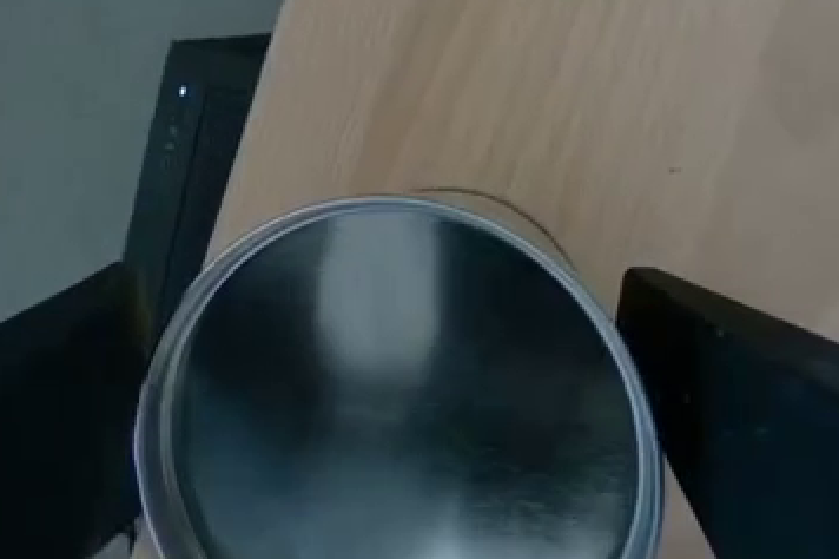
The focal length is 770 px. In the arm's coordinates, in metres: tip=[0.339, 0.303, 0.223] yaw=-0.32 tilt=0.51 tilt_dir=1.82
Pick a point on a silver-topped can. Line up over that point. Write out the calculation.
Silver-topped can: at (397, 399)
Spot straight below the gripper: (402, 307)
Error right in the image ≈ 0.001 m
Error up in the image ≈ -0.010 m
Image right, in the arm's axes = (cos(yaw), sin(yaw)) = (cos(-0.32), sin(-0.32)) = (0.949, -0.315)
Image up, in the arm's axes = (-sin(yaw), cos(yaw)) = (0.315, 0.949)
Move = error right · image right + error up · image up = 0.001 · (0.949, -0.315) + (-0.010) · (0.315, 0.949) = (-0.002, -0.010) m
Goal = tip + move = (0.339, 0.303) + (-0.002, -0.010) = (0.337, 0.293) m
Length of the move = √((-0.002)² + (-0.010)²) = 0.010 m
Already lined up (within 0.02 m)? 0.010 < 0.02, so yes
